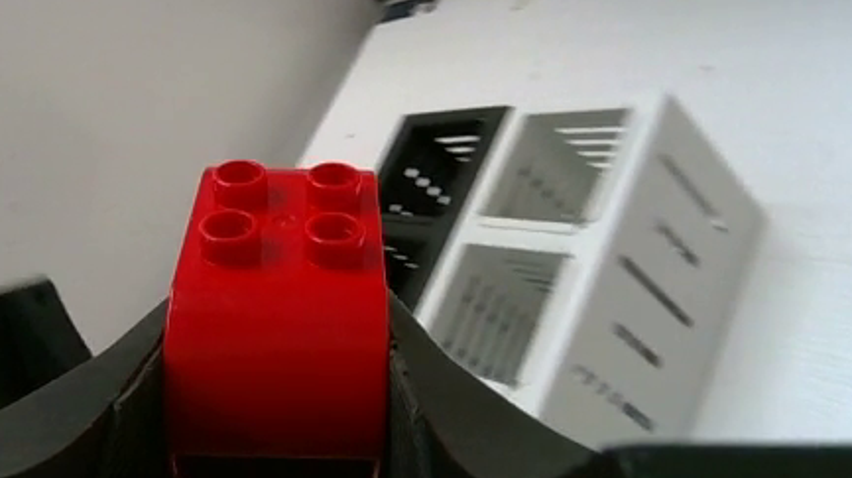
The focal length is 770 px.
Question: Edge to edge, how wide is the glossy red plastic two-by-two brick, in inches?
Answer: 1.2 inches

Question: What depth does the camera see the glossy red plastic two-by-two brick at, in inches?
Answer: 4.3 inches

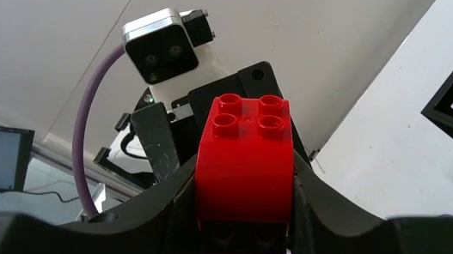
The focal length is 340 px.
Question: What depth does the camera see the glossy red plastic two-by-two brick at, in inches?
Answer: 4.3 inches

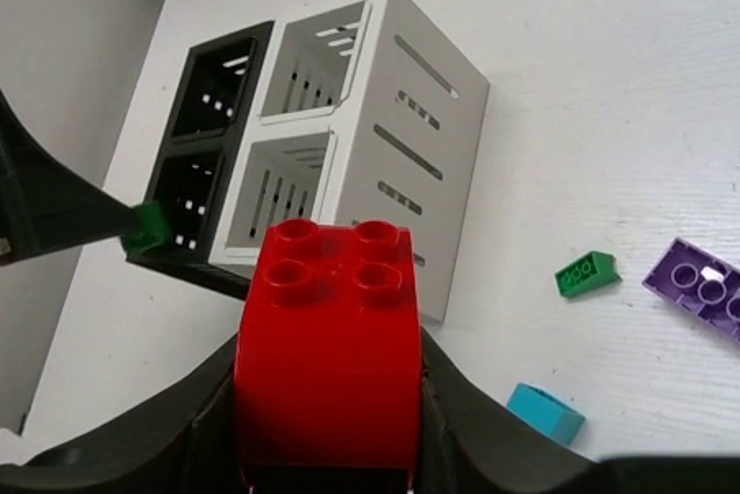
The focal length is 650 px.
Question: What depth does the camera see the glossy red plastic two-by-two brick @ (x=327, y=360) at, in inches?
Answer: 4.3 inches

